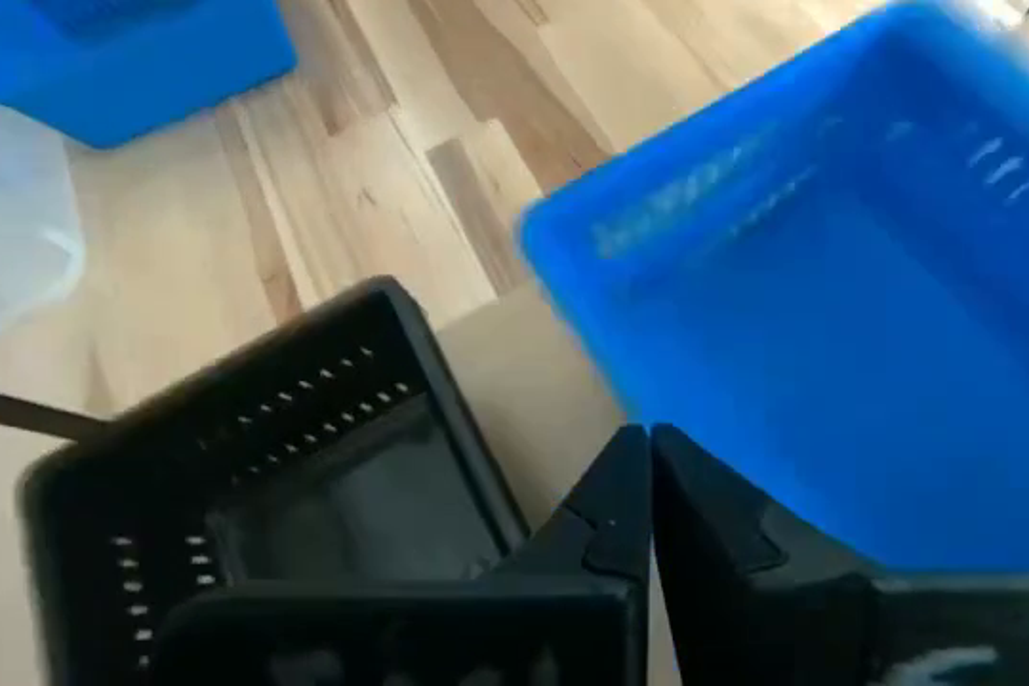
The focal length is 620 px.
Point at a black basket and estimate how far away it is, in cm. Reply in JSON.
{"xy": [300, 469], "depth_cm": 21.1}
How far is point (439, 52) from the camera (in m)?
0.363
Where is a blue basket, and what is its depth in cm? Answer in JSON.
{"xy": [862, 275], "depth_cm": 23.0}
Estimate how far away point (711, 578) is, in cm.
6.8
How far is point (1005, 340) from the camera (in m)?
0.215
